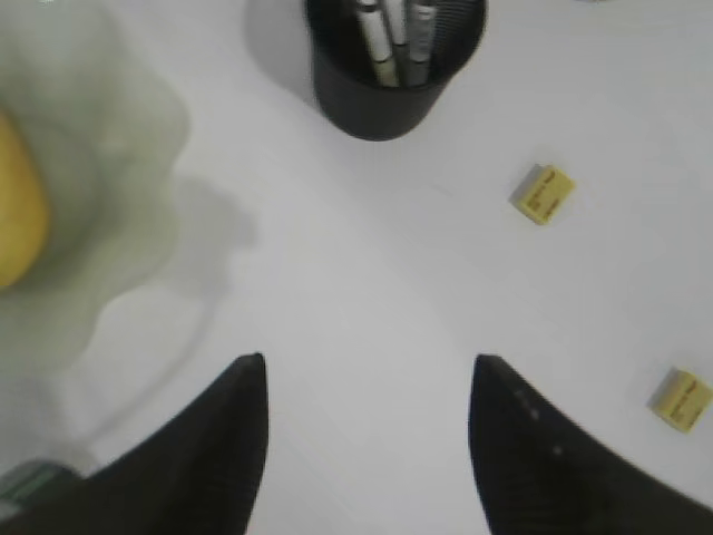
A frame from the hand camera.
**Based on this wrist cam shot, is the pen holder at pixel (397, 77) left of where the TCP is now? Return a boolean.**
False

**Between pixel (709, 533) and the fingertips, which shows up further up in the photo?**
The fingertips are further up in the photo.

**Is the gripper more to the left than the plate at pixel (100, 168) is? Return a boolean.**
False

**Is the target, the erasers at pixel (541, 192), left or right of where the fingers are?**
Right, no doubt.

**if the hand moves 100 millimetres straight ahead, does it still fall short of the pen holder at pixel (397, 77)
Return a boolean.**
True

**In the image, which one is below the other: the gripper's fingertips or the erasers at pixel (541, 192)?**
The gripper's fingertips appear below the erasers at pixel (541, 192) in the image.

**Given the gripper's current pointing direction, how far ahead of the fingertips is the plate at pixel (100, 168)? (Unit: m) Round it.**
Roughly 0.22 metres ahead of the tips.

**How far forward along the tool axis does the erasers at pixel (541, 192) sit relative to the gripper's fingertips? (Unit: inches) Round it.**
Estimated 9 inches.

